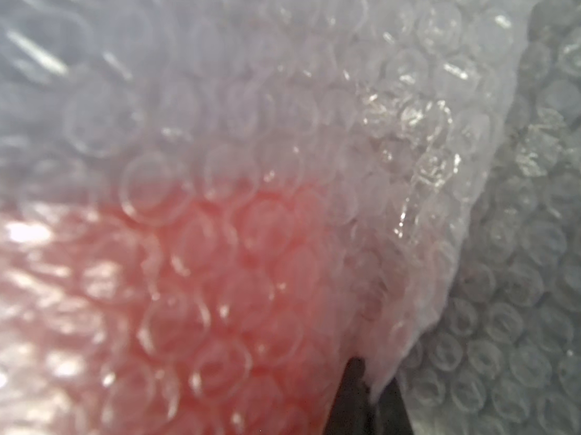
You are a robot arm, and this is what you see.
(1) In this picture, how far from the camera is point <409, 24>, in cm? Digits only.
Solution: 7.1
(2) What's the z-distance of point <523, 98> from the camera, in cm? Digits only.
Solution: 6.6
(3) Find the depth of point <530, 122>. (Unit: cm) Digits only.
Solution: 6.6
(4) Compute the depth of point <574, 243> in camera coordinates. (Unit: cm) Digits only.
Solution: 6.5
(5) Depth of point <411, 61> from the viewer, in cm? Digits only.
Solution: 7.4
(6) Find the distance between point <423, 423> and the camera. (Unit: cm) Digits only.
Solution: 9.6
